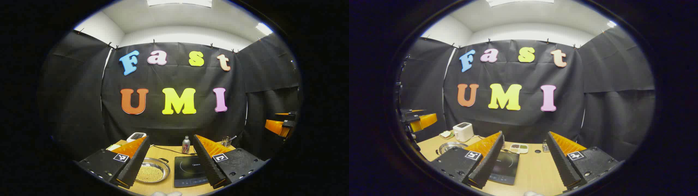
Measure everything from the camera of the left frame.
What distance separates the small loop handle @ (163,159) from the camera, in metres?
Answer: Somewhere near 0.464 m.
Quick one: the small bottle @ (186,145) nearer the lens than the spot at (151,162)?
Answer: No
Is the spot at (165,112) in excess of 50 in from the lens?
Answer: No
